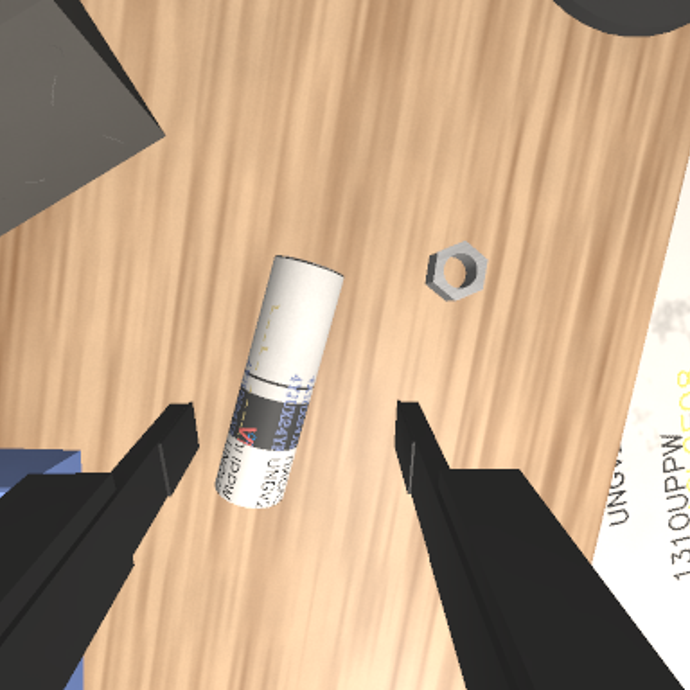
- For the gripper to line up with the battery at (277, 381), what vertical move in the gripper frame is needed? A rough figure will do.
- 14 mm up
- How far forward of the tool tip is the nut at (471, 272), along the tool axis?
(1) 26 mm
(2) 54 mm
- 1
- To aim the TCP right at the nut at (471, 272), is that up or down in the image?
(1) up
(2) down
- 1
- remaining TCP advance to the surface at (335, 112)?
(1) 21 mm
(2) 12 mm
(3) 40 mm
(4) 74 mm
- 3
- From the jaws, how far left or right is the surface at (338, 403)? A rough figure will do.
- 12 mm right
- Which horizontal and vertical shift centers the end effector on the surface at (335, 112)?
(1) 12 mm right, 86 mm down
(2) 12 mm right, 86 mm up
- 2
- How deep is the surface at (338, 403) relative to the fingertips, in the gripper's pointing direction?
(1) 109 mm
(2) 32 mm
(3) 18 mm
(4) 60 mm
- 3
